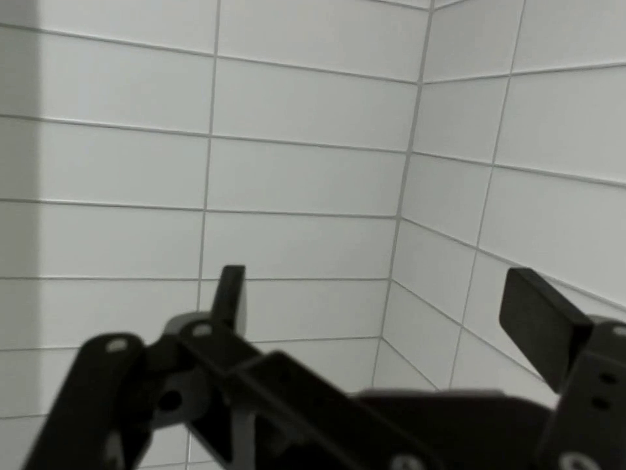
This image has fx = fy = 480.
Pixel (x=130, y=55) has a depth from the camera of 413 mm.
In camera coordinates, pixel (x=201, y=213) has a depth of 466 mm.
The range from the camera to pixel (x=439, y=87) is 482 mm.
